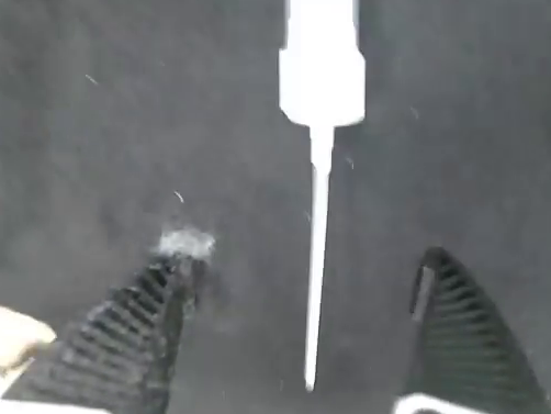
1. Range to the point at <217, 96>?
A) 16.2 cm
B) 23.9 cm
A
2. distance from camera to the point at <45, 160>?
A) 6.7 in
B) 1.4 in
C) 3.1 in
A
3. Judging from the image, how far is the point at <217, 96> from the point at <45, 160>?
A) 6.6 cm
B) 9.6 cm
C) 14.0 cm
A
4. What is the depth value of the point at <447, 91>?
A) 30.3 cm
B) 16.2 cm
B
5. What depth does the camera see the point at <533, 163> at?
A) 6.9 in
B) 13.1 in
A
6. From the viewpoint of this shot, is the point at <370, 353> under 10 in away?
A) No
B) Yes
B
